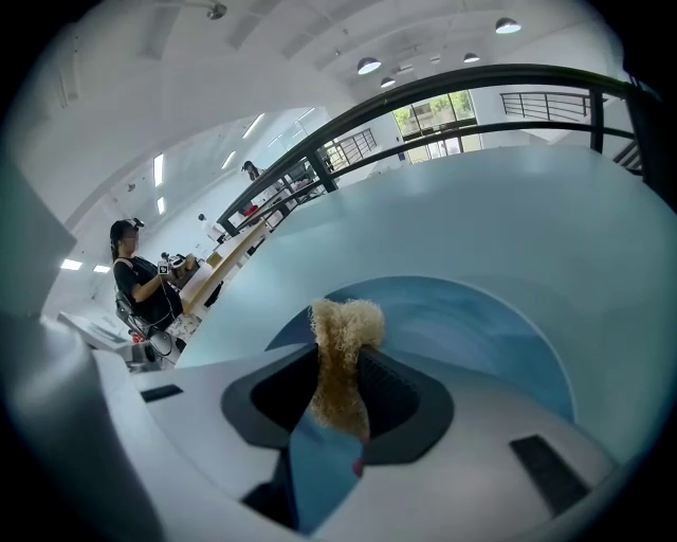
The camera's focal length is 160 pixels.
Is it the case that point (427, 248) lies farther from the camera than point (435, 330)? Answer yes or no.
yes
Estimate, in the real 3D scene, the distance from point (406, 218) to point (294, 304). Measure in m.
around 0.235 meters
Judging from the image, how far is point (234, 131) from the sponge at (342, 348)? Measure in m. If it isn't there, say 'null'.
around 6.159 meters
